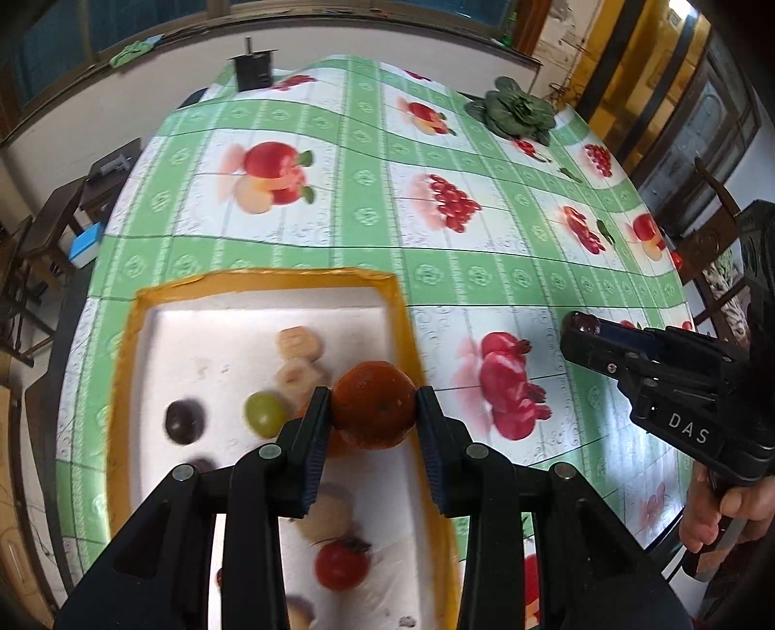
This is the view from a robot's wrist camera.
Compared with 2 inches, is the orange @ (372, 401) wider?
No.
Hey, the place where the tomato @ (343, 560) is: how would the green grape @ (265, 407) have to move to get there, in the camera's left/right, up/down and forward/back? Report lengths in inches. Roughly is fine.
Right 2 inches / down 3 inches / back 1 inch.
in the photo, does the tomato @ (343, 560) have to go down or up to get to the orange @ (372, 401)?
Up.
Would you say the green grape is closer to the viewer than the orange @ (372, 401), or farther from the viewer?
Farther.
